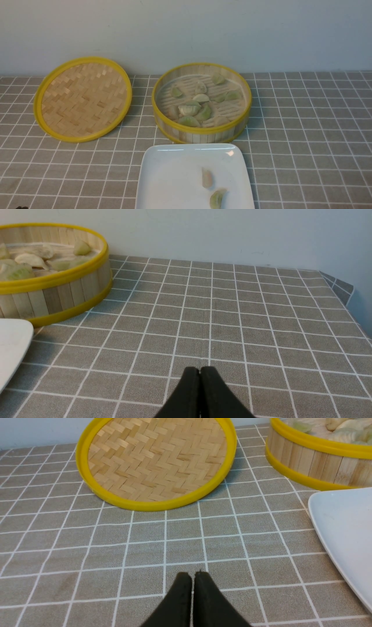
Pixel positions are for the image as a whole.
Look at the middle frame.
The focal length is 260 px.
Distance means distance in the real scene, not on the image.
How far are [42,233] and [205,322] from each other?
332 mm

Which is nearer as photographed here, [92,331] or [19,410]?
[19,410]

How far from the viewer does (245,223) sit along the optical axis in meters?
0.476

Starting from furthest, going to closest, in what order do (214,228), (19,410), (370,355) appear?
(214,228), (370,355), (19,410)

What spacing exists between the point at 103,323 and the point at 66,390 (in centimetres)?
10.7

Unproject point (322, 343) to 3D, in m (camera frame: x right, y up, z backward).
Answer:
(0.173, -0.035, -0.335)

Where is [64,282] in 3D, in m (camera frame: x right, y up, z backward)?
(-0.147, 0.041, -0.320)

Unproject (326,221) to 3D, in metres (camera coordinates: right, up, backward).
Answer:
(0.249, 0.168, -0.470)

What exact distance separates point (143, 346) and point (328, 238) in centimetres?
40.1

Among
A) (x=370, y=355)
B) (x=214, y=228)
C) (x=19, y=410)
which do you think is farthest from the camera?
(x=214, y=228)

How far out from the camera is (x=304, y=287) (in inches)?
18.11

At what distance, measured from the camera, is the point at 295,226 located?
0.476 meters

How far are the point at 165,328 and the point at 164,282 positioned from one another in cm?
13.0

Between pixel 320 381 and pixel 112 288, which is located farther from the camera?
pixel 112 288

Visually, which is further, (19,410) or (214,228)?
(214,228)

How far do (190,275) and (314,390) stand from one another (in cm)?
27.8

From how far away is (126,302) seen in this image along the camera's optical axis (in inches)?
15.25

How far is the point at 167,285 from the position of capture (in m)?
0.435

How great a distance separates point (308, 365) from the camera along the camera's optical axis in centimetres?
30.2

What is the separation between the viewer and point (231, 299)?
1.347ft

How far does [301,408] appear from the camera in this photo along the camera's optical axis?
0.831ft

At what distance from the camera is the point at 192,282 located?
0.450m

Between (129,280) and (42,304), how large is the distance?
0.155 metres
